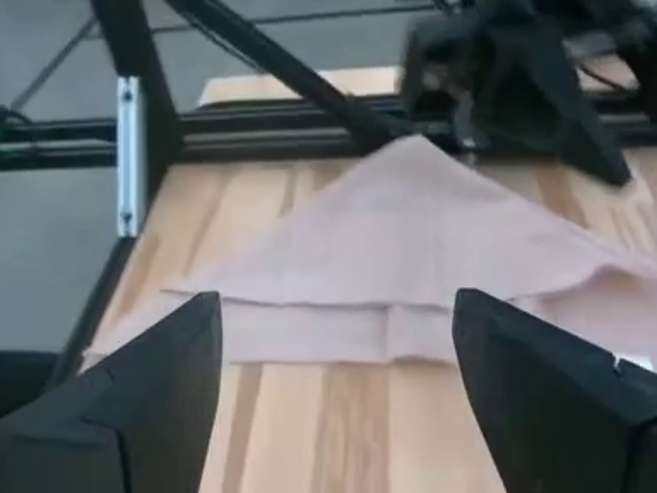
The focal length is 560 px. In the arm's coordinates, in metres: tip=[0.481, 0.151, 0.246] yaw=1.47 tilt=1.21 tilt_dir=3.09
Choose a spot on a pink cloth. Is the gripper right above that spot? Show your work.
Pink cloth: pixel (414, 230)
Where the gripper would land: below the picture
Error right in the picture ≈ 0.069 m
Error up in the picture ≈ 0.270 m
Picture right, in the arm's axes = (cos(yaw), sin(yaw)) = (cos(1.47), sin(1.47)) = (0.101, 0.995)
Picture up, in the arm's axes = (-sin(yaw), cos(yaw)) = (-0.995, 0.101)
Move = error right × picture right + error up × picture up = 0.069 × (0.101, 0.995) + 0.270 × (-0.995, 0.101) = (-0.262, 0.096) m
Goal = tip + move = (0.481, 0.151) + (-0.262, 0.096) = (0.219, 0.247) m
Distance to move = √((-0.262)² + 0.096²) = 0.279 m
Lined up (within 0.02 m)? 0.279 ≥ 0.02, so no
